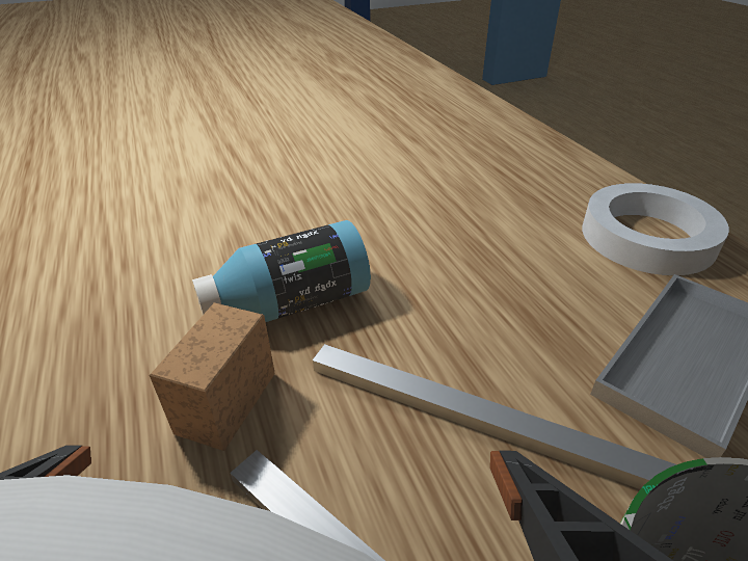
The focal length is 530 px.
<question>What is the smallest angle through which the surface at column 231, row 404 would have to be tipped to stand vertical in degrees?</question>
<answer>0</answer>
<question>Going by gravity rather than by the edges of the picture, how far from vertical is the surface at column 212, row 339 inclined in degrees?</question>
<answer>90</answer>
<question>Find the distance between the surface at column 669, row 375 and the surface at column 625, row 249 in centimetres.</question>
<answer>12.4</answer>
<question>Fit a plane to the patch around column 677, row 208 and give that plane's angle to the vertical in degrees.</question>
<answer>0</answer>
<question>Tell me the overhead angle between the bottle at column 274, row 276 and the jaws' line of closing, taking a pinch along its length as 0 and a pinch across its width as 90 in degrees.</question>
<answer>27</answer>
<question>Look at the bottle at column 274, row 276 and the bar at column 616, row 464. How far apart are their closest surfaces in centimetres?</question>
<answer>3.5</answer>
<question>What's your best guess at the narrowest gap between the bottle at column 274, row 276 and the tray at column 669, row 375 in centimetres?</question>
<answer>16.3</answer>
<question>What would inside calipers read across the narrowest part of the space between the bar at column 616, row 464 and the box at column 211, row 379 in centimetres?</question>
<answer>2.5</answer>
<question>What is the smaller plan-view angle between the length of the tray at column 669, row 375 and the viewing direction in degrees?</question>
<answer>43</answer>
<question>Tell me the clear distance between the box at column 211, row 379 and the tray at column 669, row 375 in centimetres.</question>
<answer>20.1</answer>
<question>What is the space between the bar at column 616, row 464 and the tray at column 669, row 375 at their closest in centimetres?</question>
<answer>1.8</answer>
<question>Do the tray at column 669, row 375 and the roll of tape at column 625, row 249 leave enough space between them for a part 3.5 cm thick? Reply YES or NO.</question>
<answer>NO</answer>
